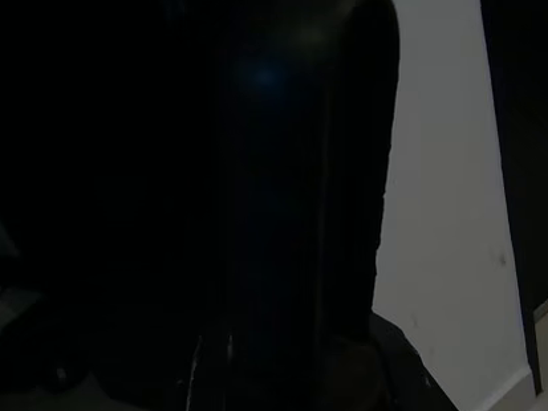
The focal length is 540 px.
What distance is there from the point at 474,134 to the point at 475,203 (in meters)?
0.11

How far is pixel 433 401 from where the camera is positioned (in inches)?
2.83

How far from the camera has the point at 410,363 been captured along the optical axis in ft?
0.25

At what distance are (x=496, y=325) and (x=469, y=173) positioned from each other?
0.29 m

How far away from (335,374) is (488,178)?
0.88m

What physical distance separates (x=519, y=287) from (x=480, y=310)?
0.320 ft

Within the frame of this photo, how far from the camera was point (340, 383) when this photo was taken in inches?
2.71

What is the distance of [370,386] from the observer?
70 mm

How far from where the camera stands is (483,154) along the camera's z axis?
86.5cm

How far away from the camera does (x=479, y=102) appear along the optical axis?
842 millimetres

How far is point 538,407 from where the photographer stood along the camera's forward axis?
1.05 m

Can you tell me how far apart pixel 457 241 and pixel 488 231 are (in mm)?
73

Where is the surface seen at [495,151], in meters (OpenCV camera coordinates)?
(0.351, -0.085, 0.878)

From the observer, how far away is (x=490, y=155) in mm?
874

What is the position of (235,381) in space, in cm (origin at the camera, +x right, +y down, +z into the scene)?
(-0.5, 2.3, 7.1)

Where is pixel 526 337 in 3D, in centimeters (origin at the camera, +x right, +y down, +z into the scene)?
(46.7, 24.6, 101.1)

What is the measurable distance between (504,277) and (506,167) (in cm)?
19.3

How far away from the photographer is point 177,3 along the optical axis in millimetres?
693
